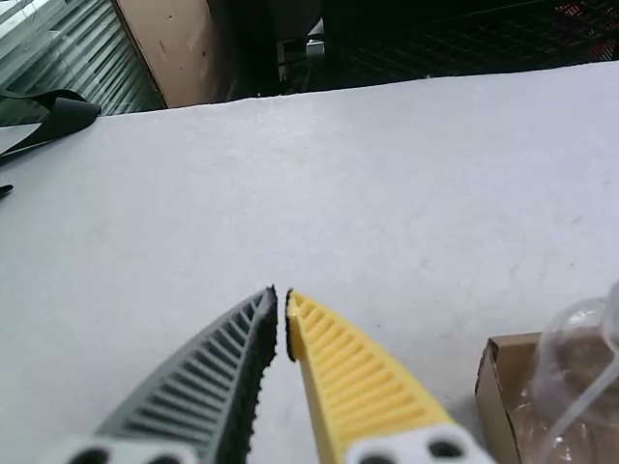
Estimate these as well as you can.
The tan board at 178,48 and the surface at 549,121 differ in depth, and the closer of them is the surface at 549,121.
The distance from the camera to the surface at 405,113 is 0.390 m.
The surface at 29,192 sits 0.429 m from the camera.
